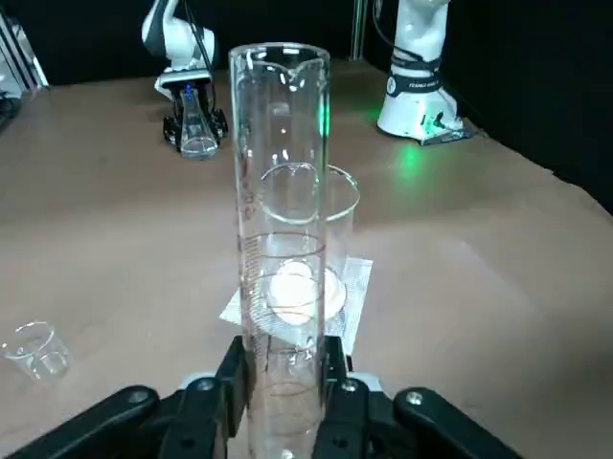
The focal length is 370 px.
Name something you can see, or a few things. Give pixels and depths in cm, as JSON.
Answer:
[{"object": "cylinder", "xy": [281, 239], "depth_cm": 12.1}]

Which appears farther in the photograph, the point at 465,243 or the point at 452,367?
the point at 465,243

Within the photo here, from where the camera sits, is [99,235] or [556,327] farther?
[99,235]

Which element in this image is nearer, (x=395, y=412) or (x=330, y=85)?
(x=395, y=412)

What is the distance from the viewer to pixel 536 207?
71.7 cm

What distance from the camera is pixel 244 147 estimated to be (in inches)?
4.53

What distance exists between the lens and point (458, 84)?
101.6 cm

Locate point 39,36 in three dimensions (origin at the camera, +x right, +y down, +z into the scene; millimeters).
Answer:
(-820, -607, 1128)

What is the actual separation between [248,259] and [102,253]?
58.1 centimetres

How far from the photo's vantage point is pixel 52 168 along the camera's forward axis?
0.82 m

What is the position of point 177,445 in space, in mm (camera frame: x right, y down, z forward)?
(-27, 44, 77)

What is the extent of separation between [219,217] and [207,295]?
18.8cm

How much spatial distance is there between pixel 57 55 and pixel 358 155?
3.400 ft

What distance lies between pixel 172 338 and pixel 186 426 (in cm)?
44.3

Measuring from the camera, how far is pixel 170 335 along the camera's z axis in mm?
492

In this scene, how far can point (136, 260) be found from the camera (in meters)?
0.60

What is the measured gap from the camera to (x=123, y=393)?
0.10 metres

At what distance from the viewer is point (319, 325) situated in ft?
0.43
